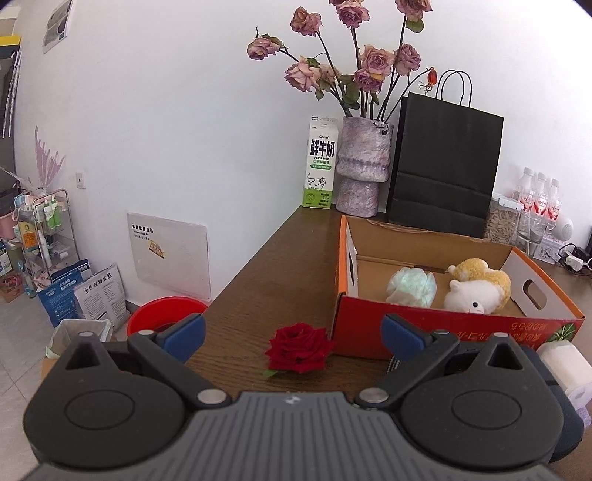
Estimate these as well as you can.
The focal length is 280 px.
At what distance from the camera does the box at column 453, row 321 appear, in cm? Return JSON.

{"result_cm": 20.8}

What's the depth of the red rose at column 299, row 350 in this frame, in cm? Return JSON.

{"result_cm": 22.0}

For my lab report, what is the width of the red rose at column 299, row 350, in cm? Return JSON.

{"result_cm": 5.4}

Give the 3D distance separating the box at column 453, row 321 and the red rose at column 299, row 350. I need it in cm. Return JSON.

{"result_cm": 13.8}

